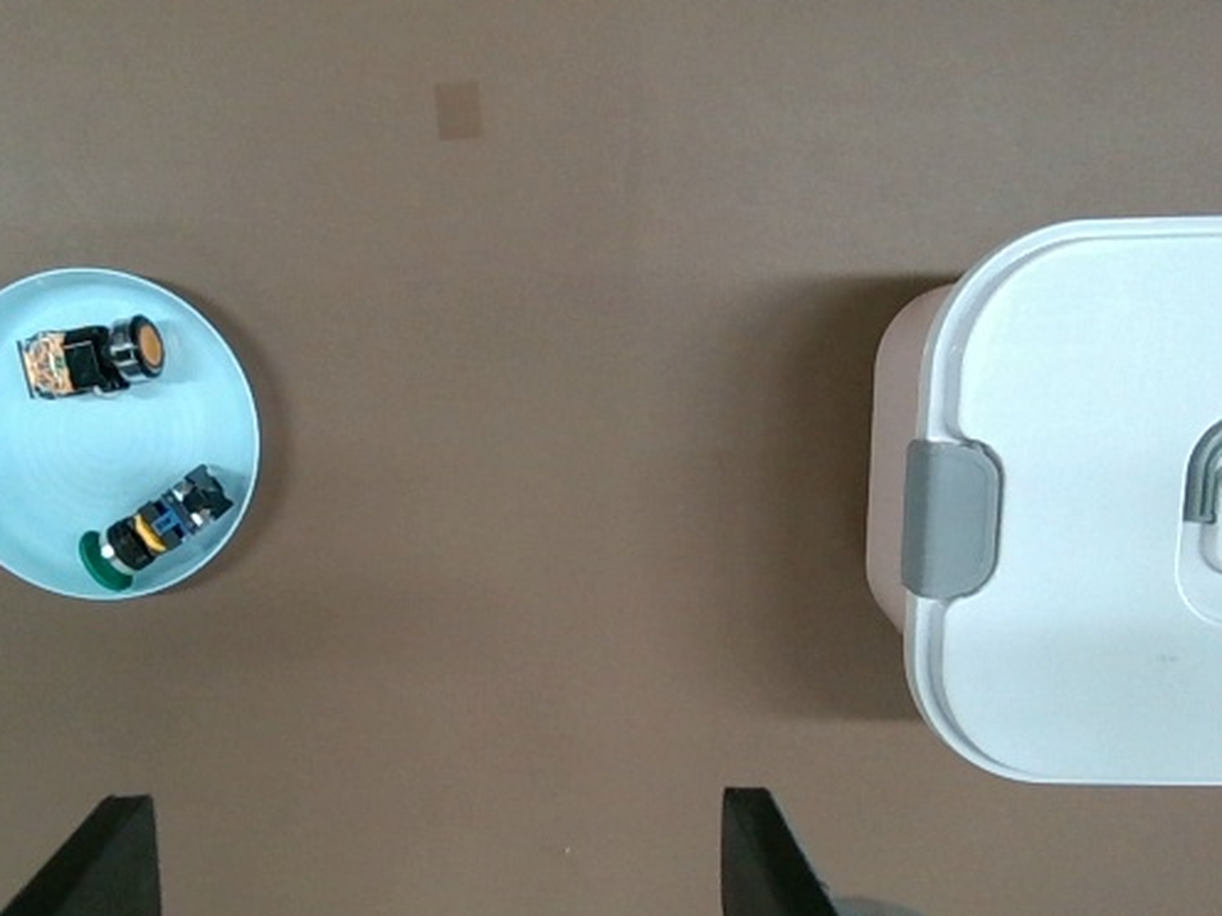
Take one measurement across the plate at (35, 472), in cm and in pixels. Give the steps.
Physical size ~ 18.4 cm
Edge pixels: (92, 270), (92, 598)
Size in pixels = 598 - 270 = 328 px
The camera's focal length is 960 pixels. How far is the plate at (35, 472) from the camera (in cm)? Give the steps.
Distance from the camera = focal length * physical size / size in pixels = 960 * 18.4 / 328 = 53.9 cm
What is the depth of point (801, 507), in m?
0.541
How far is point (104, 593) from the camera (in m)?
0.537
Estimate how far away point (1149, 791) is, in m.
0.560
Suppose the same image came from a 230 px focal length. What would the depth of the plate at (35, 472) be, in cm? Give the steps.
Distance from the camera = focal length * physical size / size in pixels = 230 * 18.4 / 328 = 12.9 cm
